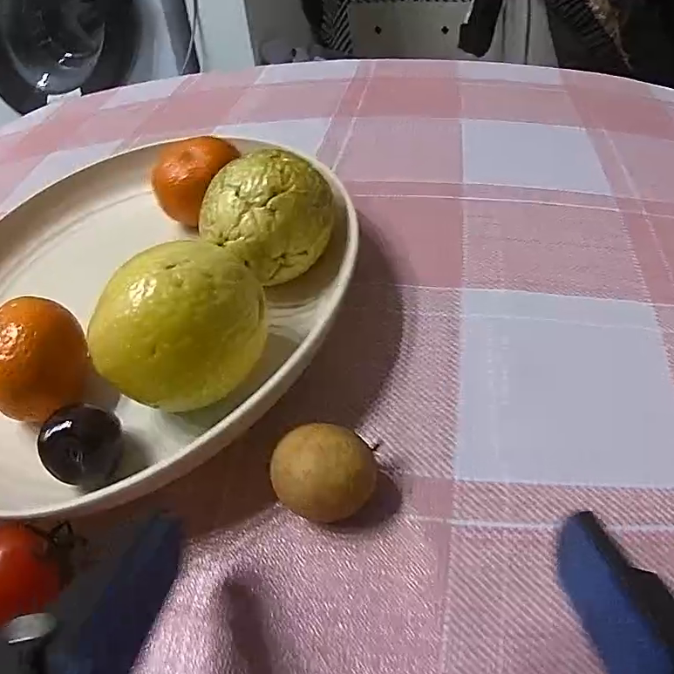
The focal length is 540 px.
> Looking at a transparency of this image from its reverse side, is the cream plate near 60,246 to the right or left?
right
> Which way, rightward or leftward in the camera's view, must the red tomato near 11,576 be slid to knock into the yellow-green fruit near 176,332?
rightward
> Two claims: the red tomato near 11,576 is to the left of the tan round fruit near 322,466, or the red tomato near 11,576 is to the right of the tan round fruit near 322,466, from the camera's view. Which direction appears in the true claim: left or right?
left
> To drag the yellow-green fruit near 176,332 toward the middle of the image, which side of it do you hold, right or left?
right
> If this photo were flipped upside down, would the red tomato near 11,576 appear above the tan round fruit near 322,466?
yes
